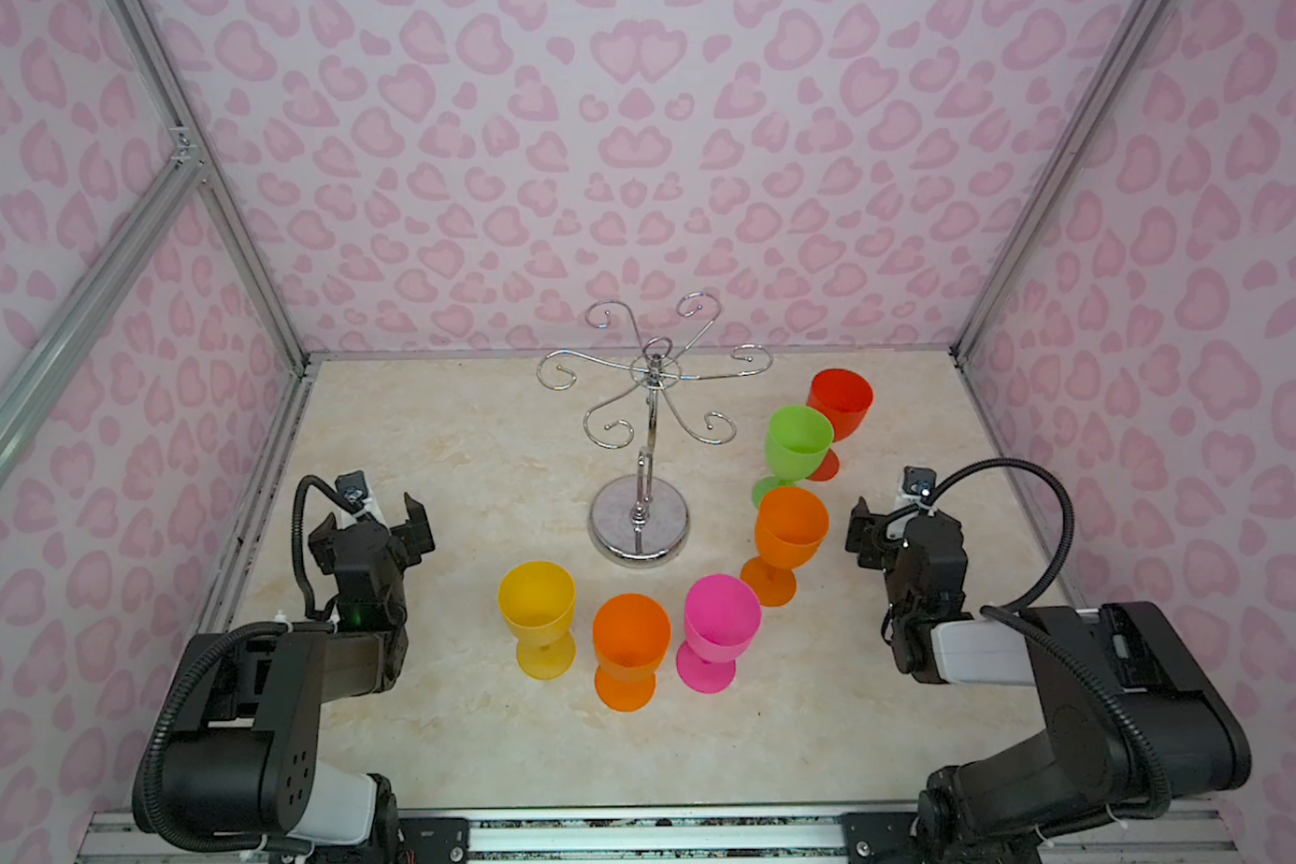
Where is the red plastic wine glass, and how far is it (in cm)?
(845, 396), 95.7 cm
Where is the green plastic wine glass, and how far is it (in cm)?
(800, 439), 96.8 cm
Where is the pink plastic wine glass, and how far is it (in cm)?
(722, 620), 78.5 cm
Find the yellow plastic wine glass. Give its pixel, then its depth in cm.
(539, 600), 82.6 cm
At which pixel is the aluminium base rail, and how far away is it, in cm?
(713, 862), 75.2 cm
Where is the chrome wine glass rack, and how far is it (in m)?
(641, 519), 0.998 m
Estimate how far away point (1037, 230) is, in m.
1.046
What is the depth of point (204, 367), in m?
1.003
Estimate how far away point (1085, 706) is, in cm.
46.0
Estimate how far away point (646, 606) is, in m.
0.759
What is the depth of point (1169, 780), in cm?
43.9
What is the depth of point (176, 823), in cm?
43.3
